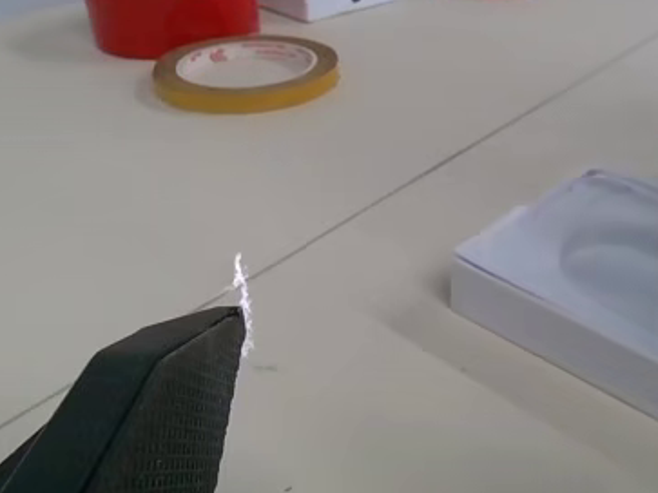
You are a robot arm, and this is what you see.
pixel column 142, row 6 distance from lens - 0.481 m.
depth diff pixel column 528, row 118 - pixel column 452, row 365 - 0.153 m.
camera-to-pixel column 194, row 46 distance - 0.476 m.
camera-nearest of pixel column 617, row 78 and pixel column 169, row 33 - Pixel column 617, row 78.
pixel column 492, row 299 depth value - 0.233 m.
